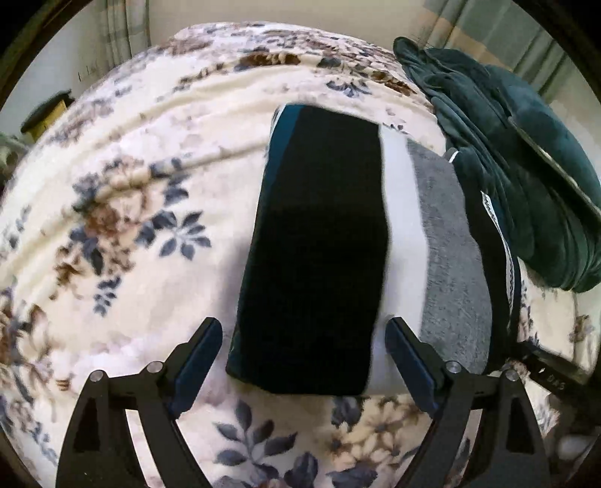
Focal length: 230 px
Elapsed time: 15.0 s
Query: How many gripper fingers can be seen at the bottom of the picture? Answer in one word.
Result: Two
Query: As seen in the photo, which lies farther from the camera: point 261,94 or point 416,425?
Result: point 261,94
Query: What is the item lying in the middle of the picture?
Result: A folded striped garment
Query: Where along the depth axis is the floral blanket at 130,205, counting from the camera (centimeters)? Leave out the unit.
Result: 20.9
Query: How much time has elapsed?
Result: The elapsed time is 15.0 seconds.
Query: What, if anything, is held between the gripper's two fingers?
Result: Nothing
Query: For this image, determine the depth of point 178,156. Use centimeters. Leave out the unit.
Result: 24.0
